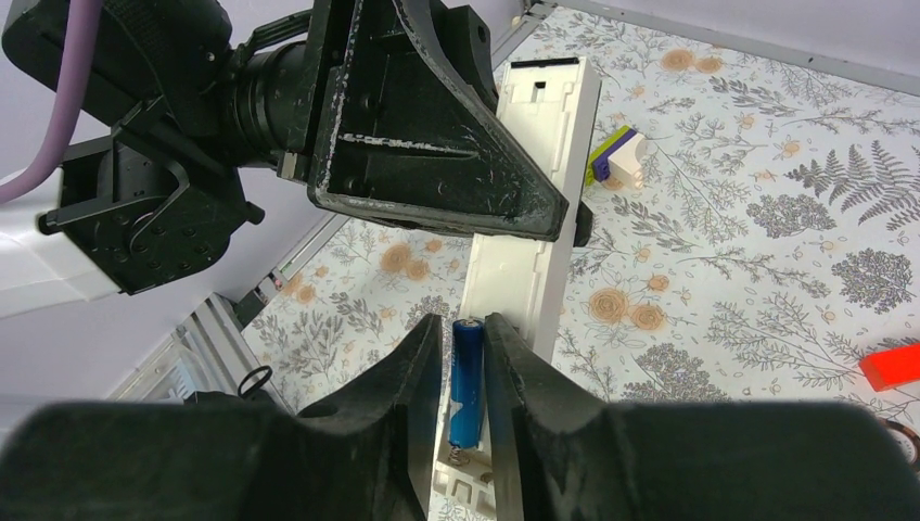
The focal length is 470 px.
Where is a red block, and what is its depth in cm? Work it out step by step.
Location: (890, 368)
Opposite edges: (888, 351), (896, 386)
Span in pixels = √((896 - 888)² + (386 - 351)²) = 36 px
True span ≈ 2.7 cm
Depth = focal length · true span / span in pixels = 470 · 2.7 / 36 = 35.2 cm
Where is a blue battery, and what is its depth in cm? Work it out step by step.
Location: (468, 328)
Opposite edges: (465, 448), (469, 319)
Span in pixels = √((469 - 465)² + (448 - 319)²) = 129 px
True span ≈ 4.3 cm
Depth = focal length · true span / span in pixels = 470 · 4.3 / 129 = 15.7 cm
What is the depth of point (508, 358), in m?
0.102
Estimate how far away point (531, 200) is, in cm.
14.1
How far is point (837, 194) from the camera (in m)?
0.458
